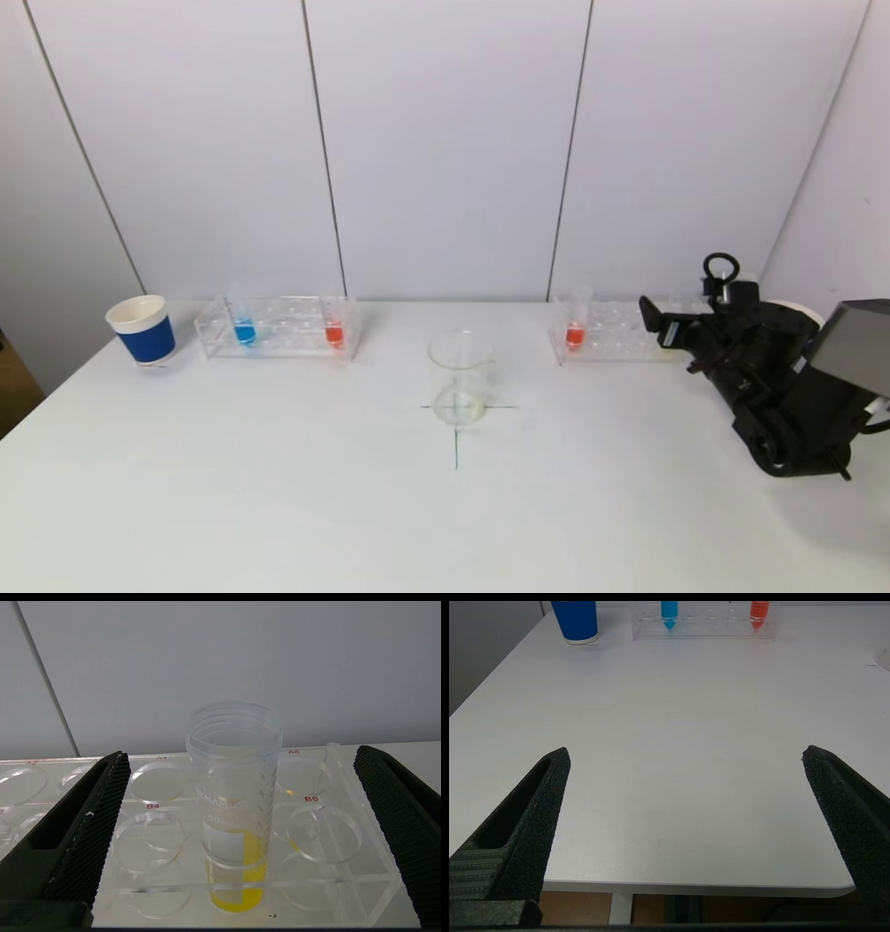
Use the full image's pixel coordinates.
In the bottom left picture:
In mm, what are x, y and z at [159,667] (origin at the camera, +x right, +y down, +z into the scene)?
(-51, -83, 250)

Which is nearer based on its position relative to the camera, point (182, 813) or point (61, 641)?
point (182, 813)

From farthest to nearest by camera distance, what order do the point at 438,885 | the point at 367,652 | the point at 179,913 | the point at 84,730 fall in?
1. the point at 84,730
2. the point at 367,652
3. the point at 179,913
4. the point at 438,885

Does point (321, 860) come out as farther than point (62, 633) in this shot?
No

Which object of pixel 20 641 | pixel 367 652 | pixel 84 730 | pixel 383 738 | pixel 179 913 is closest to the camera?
pixel 179 913

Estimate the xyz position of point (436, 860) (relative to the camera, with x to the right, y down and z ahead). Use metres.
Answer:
(0.055, 0.024, 0.075)

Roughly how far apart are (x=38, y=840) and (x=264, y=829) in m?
0.071

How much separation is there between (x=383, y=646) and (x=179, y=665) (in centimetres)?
17.2

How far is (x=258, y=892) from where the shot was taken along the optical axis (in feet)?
0.433

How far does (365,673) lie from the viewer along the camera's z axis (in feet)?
0.869

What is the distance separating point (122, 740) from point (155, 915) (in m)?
0.180

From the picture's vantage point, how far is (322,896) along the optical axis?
167 millimetres

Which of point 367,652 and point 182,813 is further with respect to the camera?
point 367,652

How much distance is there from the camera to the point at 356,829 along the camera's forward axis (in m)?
0.207

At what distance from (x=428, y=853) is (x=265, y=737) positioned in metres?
0.222

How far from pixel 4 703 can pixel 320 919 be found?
301 millimetres

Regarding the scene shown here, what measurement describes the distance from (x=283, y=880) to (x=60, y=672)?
236 mm

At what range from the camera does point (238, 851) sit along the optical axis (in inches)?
4.22

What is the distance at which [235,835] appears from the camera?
103 mm

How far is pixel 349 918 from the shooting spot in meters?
0.160

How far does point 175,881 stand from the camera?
174 millimetres

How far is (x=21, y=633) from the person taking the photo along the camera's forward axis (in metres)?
0.228

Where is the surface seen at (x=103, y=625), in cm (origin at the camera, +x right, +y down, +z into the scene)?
(-8.9, -10.8, 22.7)
